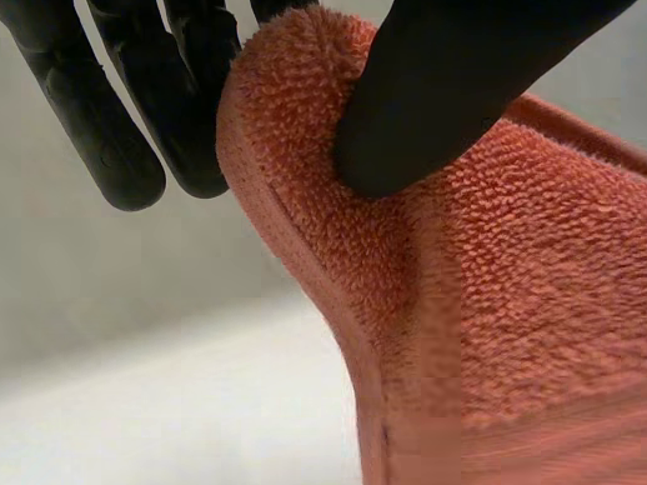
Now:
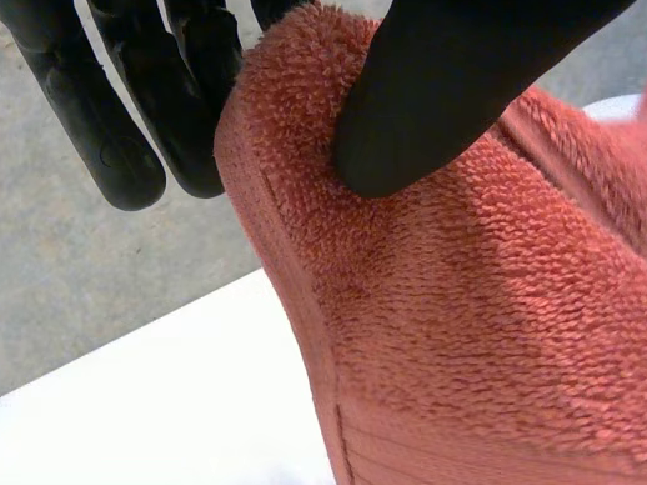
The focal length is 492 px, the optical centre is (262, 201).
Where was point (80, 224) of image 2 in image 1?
[98, 223]
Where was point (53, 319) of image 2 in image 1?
[53, 315]
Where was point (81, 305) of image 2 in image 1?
[84, 306]
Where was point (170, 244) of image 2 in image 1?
[185, 259]
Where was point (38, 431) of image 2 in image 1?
[11, 432]
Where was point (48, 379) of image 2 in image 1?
[36, 377]
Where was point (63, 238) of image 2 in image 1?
[78, 234]
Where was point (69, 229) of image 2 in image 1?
[86, 226]
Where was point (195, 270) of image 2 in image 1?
[206, 291]
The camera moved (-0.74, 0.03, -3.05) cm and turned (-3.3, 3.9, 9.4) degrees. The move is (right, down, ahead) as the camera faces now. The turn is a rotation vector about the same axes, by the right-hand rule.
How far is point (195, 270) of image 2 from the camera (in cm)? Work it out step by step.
Same point in image 1: (206, 291)
Lens distortion: small
Without the rotation = (206, 291) rotated by (3.3, -3.9, -9.4) degrees = (186, 273)
Shift in x = 186 - 195 = -9 px, too small to triangulate
Depth ≈ 69.9 cm
